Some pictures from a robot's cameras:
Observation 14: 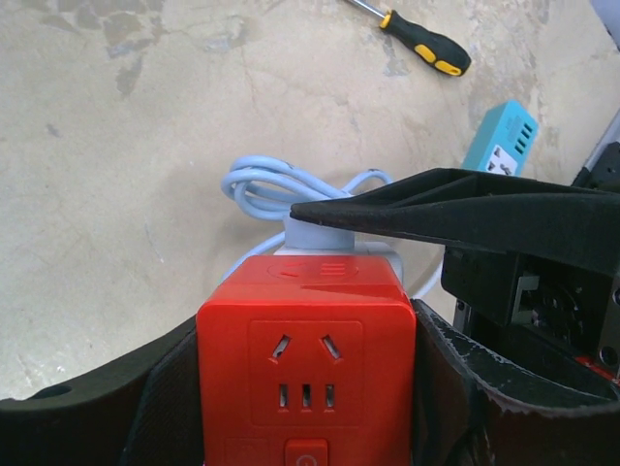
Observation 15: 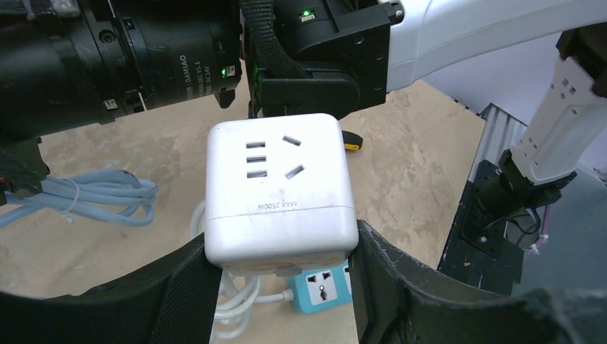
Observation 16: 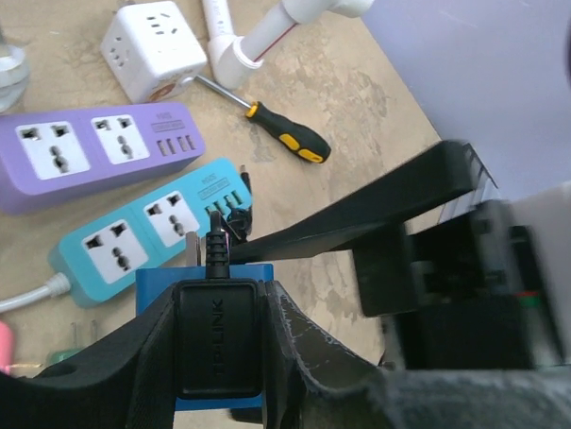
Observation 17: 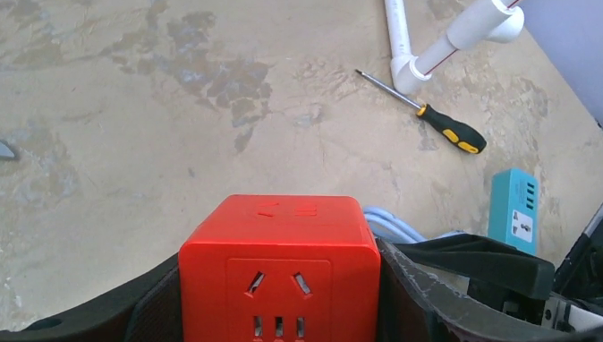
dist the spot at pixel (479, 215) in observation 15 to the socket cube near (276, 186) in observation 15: 51.2 cm
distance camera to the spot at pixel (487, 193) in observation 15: 50.7 cm
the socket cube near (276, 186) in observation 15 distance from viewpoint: 10.8 cm
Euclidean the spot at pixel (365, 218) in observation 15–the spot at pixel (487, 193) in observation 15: 21.6 cm
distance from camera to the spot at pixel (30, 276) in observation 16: 24.7 cm
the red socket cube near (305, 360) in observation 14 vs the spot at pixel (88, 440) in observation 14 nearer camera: The spot at pixel (88, 440) in observation 14
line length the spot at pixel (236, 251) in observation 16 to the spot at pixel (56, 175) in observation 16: 11.7 cm
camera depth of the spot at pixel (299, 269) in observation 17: 10.4 cm
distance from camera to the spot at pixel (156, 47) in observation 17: 41.1 cm
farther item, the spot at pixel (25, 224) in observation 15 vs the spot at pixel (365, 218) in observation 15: The spot at pixel (365, 218) in observation 15
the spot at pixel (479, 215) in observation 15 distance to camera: 51.7 cm
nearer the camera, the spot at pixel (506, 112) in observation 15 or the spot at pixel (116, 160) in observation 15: The spot at pixel (116, 160) in observation 15
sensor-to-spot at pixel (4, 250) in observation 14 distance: 27.7 cm
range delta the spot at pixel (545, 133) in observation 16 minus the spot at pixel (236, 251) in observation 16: 46.8 cm
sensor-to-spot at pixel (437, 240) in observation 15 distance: 48.3 cm
